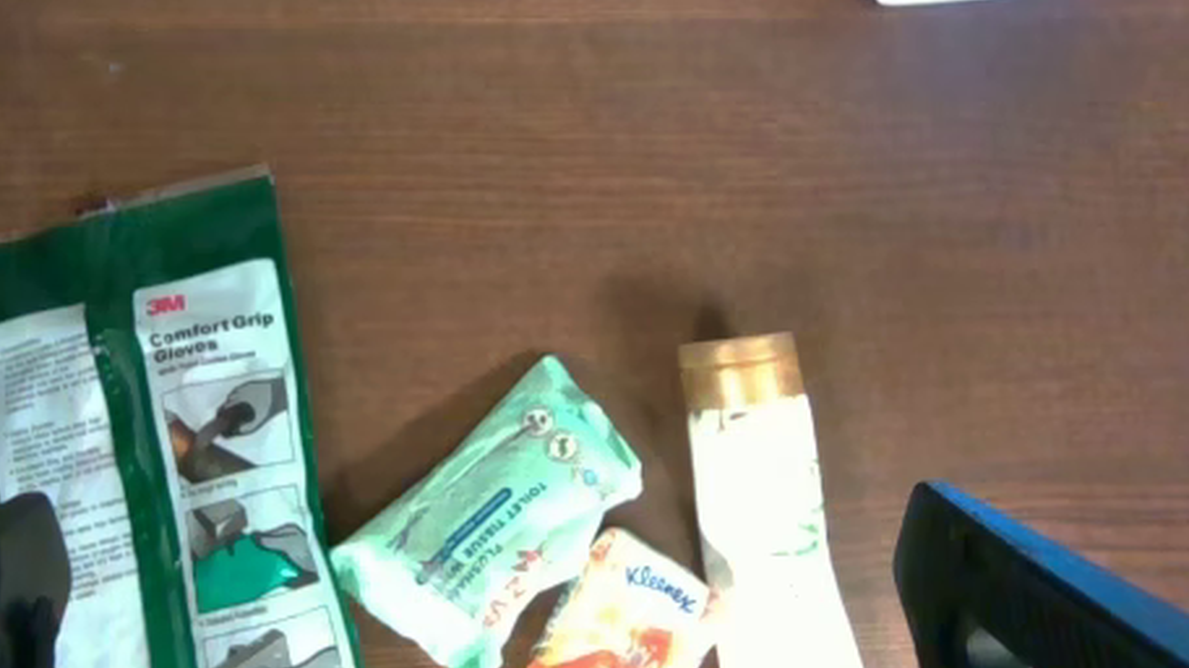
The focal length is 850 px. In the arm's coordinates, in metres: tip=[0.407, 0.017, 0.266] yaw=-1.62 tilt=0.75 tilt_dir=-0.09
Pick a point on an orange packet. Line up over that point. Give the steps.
Orange packet: pixel (621, 651)
Where the gripper would land: (455, 504)
Error right in the image ≈ 0.065 m
Error up in the image ≈ -0.053 m
Image right, in the arm's axes = (cos(yaw), sin(yaw)) = (cos(-1.62), sin(-1.62)) = (-0.049, -0.999)
Image up, in the arm's axes = (-sin(yaw), cos(yaw)) = (0.999, -0.049)
Move = error right · image right + error up · image up = 0.065 · (-0.049, -0.999) + (-0.053) · (0.999, -0.049) = (-0.056, -0.062) m
Target = tip + move = (0.407, 0.017) + (-0.056, -0.062) = (0.351, -0.045) m
Length of the move = √((-0.056)² + (-0.062)²) = 0.084 m
Lined up to begin with (within 0.02 m)? 0.084 ≥ 0.02, so no
